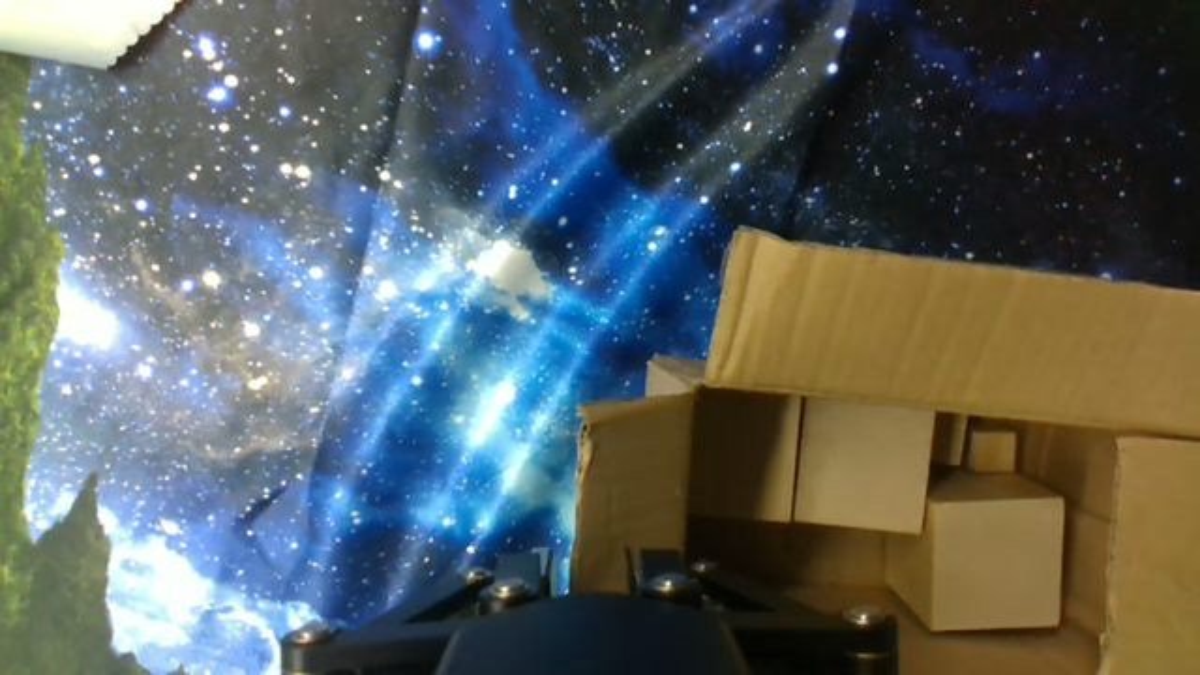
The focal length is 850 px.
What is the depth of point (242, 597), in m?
0.427
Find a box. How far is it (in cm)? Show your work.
Position in the image: (972, 572)
Opposite edges: (975, 475), (975, 629)
Size in the image = 629 − 475 = 154 px
True size ≈ 6.9 cm
Distance = focal length × true size ÷ size in the image = 850 × 6.9 ÷ 154 = 38.1 cm
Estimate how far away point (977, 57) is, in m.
0.436
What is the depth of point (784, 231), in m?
0.432
